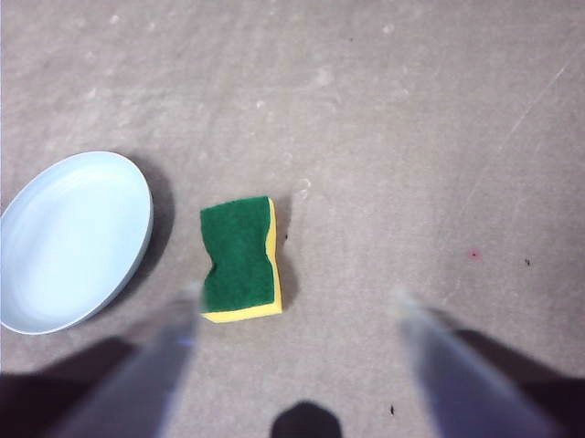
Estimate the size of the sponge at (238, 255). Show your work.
Actual size: about 10.3 cm
Opposite edges: (234, 201), (243, 318)
Size in the image = sqrt((243 - 234)^2 + (318 - 201)^2) = 117 px
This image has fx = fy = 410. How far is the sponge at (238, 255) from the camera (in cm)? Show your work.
Depth = focal length * actual size / size in the image = 410 * 10.3 / 117 = 36.1 cm
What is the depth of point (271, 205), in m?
0.36
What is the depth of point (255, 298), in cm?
32.8
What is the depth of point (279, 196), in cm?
40.1
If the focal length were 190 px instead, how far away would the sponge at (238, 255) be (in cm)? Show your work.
Depth = focal length * actual size / size in the image = 190 * 10.3 / 117 = 16.7 cm
